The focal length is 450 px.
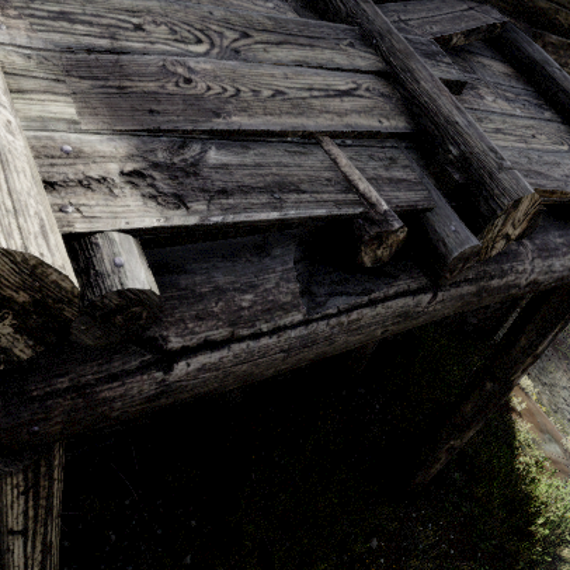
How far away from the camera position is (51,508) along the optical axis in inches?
75.2

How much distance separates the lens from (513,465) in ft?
22.9

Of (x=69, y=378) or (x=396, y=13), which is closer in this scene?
(x=69, y=378)

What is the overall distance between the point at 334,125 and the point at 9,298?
4.99 feet

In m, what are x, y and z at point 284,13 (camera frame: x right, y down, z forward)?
(0.01, -1.56, 2.71)

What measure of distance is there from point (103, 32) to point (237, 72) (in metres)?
0.53

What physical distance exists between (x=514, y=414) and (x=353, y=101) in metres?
7.76

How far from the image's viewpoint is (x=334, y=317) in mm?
1896

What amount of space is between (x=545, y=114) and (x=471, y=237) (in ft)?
7.82

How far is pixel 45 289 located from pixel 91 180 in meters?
0.44

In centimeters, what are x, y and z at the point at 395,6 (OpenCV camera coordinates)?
(80, -198, 328)

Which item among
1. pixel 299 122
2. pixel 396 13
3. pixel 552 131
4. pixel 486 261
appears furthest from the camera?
pixel 552 131

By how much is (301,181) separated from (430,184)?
741 millimetres

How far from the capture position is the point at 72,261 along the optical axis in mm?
1324

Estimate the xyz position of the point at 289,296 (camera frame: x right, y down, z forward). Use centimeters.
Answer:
(3, 5, 178)

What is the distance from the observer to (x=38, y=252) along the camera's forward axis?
1.09 metres

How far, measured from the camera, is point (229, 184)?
166 centimetres

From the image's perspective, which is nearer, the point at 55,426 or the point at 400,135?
the point at 55,426

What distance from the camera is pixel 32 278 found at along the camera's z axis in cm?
111

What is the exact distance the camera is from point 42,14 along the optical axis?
183 cm

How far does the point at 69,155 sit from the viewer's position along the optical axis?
4.83 ft

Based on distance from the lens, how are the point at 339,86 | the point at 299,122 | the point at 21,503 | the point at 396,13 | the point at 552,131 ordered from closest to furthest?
the point at 21,503
the point at 299,122
the point at 339,86
the point at 396,13
the point at 552,131

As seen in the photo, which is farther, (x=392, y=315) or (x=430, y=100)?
(x=430, y=100)
